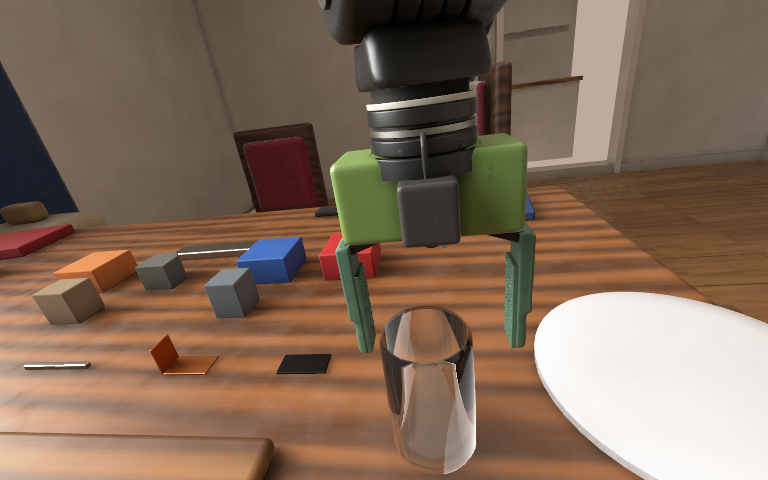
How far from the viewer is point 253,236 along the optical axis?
821mm

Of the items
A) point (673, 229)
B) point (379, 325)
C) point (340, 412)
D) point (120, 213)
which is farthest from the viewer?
point (120, 213)

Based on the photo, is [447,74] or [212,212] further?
[212,212]

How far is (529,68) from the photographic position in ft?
13.489

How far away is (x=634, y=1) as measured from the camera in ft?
9.149

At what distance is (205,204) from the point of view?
3.115 metres

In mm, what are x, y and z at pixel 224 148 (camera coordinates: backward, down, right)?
(-3463, -947, -1650)

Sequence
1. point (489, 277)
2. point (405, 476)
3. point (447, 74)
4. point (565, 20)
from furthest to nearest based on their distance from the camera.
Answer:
point (565, 20) > point (489, 277) > point (405, 476) > point (447, 74)

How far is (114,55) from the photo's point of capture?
2304mm

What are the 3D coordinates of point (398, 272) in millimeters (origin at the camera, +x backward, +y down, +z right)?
(-569, 55, 25)

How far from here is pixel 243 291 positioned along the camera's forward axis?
50.0 centimetres

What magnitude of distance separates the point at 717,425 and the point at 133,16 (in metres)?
3.553

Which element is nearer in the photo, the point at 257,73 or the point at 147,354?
the point at 147,354

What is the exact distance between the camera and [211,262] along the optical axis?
0.710m

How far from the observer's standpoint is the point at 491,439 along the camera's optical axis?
0.287m

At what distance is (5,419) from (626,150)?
415.2cm

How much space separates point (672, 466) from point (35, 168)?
245.5 centimetres

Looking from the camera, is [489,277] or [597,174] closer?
[489,277]

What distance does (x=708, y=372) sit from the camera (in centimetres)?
29.9

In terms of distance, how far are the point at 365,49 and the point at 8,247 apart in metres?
1.251

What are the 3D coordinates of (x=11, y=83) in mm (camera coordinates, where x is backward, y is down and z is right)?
(-1592, -744, -1771)

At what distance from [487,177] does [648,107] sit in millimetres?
3937

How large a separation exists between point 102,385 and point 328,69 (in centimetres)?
339.0
